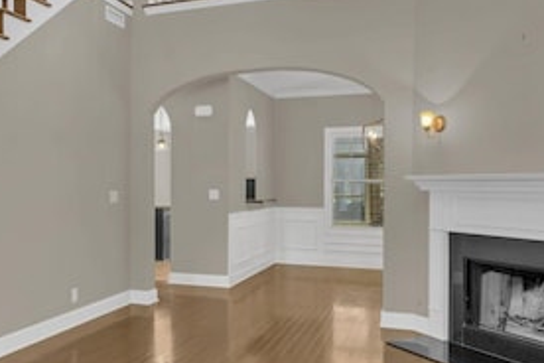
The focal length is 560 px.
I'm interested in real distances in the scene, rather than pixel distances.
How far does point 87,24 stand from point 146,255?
239 centimetres

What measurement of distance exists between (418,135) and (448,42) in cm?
78

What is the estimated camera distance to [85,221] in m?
4.99

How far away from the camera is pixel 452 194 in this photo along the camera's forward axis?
4.75m

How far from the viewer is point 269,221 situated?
8.78 metres

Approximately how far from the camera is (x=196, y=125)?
7.22 metres

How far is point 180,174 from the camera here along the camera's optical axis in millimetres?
7302

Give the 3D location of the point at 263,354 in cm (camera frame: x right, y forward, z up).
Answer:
(-9, 428, -131)

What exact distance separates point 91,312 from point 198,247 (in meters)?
2.24

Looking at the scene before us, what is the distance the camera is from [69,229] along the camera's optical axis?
475cm

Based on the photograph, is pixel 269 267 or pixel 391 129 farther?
pixel 269 267

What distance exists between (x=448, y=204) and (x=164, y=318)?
271cm

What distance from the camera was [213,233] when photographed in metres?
7.09

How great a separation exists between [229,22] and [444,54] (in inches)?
79.9

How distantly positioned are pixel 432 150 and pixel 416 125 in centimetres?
27

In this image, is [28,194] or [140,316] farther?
[140,316]

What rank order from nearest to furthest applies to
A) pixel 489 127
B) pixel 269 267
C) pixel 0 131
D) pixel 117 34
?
pixel 0 131 < pixel 489 127 < pixel 117 34 < pixel 269 267

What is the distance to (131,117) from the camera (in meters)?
5.82

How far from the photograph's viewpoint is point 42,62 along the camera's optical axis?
173 inches

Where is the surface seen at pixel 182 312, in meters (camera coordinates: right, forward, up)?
(-0.92, 5.53, -1.31)

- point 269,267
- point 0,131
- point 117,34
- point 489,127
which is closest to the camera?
point 0,131

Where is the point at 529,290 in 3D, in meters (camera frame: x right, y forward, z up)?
(1.89, 4.55, -0.83)

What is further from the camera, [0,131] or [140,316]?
[140,316]
